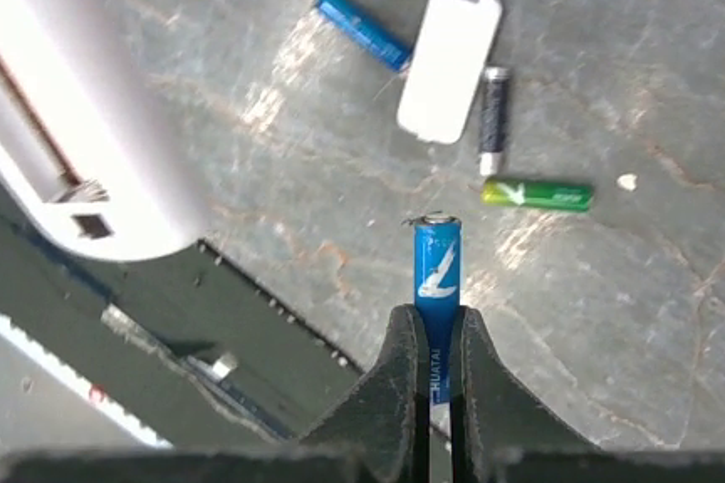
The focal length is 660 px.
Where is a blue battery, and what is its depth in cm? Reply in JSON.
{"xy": [437, 277], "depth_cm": 13.8}
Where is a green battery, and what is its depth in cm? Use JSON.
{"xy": [514, 193], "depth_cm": 26.2}
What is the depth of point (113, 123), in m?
0.139
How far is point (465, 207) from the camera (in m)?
0.278
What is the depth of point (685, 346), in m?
0.282
